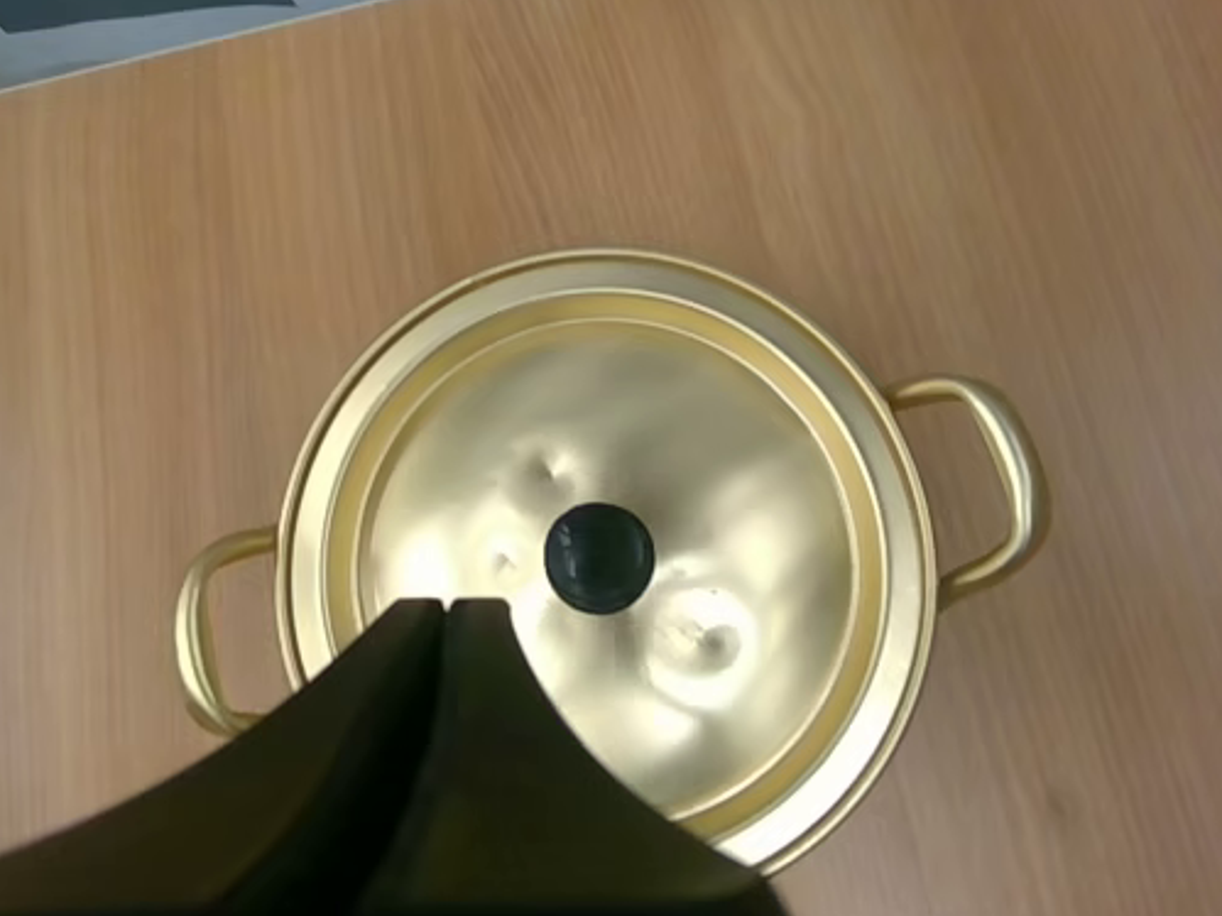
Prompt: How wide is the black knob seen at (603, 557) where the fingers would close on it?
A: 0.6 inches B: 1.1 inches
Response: B

